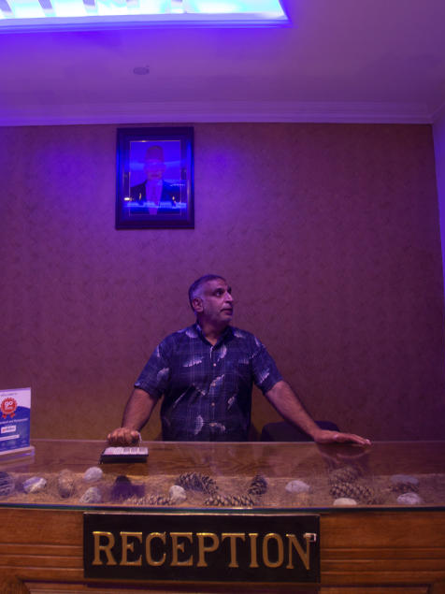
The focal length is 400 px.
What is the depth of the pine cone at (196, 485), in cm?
112.8
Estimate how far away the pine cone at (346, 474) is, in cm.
119.2
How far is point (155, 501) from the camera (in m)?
1.028
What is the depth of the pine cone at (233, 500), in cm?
101.3
